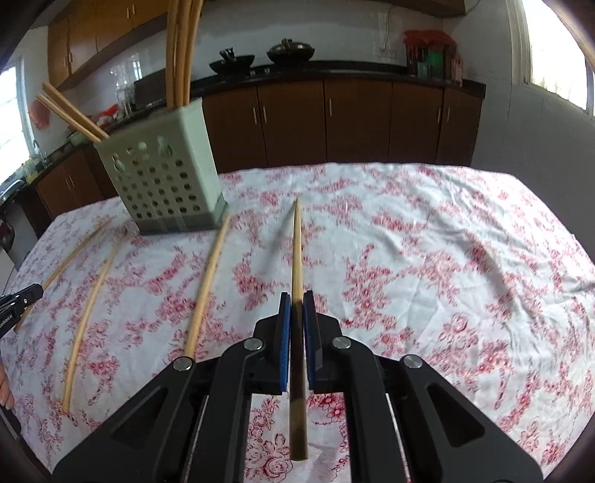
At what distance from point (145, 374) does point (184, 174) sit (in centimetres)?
19.0

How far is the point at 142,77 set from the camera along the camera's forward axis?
4.103 ft

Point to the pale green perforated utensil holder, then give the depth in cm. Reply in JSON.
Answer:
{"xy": [167, 182], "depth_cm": 21.2}

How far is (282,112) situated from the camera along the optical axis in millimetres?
1176

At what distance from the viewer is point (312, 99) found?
1130 mm

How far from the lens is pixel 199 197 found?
0.751ft

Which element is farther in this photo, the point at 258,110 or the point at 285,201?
the point at 258,110

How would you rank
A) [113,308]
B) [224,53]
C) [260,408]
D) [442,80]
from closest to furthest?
[260,408], [113,308], [224,53], [442,80]

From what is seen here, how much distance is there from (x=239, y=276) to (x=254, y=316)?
4.6cm

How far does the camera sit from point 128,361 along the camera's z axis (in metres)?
0.14

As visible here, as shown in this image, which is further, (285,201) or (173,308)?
(285,201)

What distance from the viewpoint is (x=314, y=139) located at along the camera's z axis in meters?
1.30

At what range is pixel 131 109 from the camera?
1.40 m

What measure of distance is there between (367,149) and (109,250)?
1.44 m

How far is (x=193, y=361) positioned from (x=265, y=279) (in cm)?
13.1

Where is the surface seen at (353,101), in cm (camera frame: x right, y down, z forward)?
(32.9, -81.2, 112.9)

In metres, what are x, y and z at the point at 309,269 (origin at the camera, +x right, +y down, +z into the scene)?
(0.011, 0.025, 0.203)

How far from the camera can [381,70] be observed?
137.0 cm
